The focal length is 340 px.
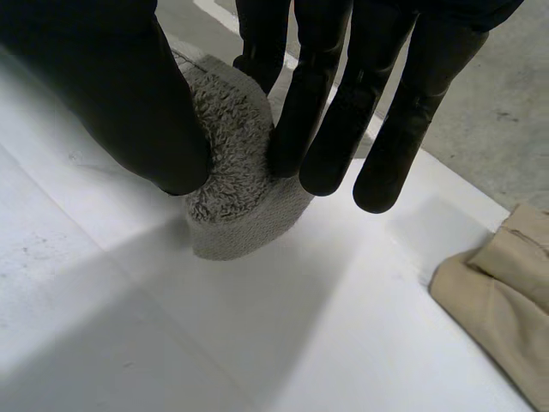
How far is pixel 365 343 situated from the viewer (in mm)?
169

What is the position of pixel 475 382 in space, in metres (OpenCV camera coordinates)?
(0.113, 0.099, 0.185)

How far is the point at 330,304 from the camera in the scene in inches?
7.04

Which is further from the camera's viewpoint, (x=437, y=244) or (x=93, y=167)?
(x=437, y=244)

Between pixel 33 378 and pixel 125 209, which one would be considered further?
pixel 125 209

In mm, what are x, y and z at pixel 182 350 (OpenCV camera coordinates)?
(-33, 54, 124)

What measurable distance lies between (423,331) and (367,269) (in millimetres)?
47

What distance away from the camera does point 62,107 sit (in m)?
0.20

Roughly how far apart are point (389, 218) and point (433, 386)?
0.476ft

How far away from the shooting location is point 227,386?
12.2 cm

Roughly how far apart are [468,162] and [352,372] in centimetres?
50.4

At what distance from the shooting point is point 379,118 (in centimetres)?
57.9

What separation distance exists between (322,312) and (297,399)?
0.05 meters

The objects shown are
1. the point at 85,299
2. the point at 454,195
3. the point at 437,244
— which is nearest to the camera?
the point at 85,299

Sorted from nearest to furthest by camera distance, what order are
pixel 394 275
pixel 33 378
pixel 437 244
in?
pixel 33 378
pixel 394 275
pixel 437 244

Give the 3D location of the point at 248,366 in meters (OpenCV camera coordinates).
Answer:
(-0.009, 0.064, 0.132)

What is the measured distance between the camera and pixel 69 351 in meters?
0.11

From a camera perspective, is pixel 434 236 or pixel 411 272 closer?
pixel 411 272

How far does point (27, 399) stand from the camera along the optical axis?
9.4cm

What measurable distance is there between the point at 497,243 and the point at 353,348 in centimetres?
13.0

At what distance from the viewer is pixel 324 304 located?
0.18 metres

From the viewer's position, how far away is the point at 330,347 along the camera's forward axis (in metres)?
0.16
